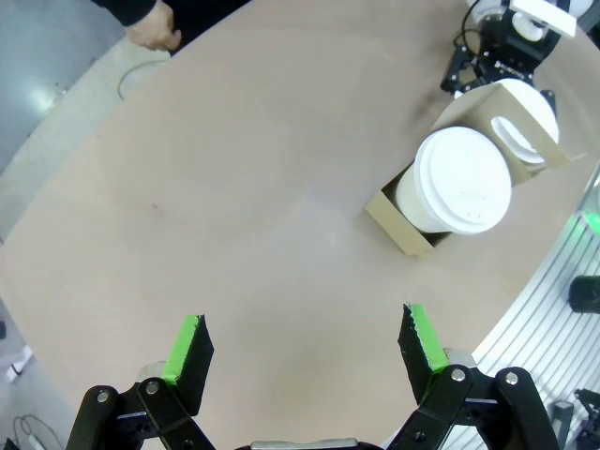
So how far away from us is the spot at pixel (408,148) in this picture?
44 cm
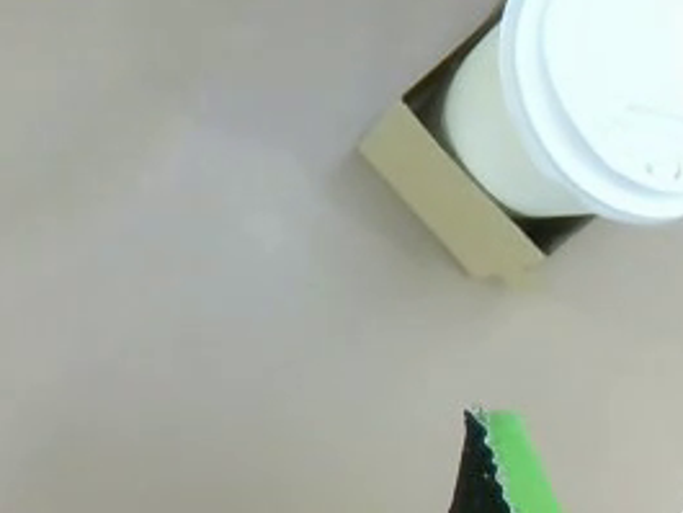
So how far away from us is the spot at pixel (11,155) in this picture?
40 cm
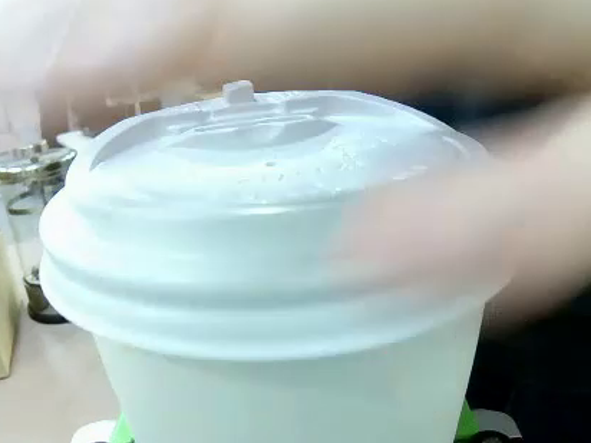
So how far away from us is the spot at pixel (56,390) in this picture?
40 cm
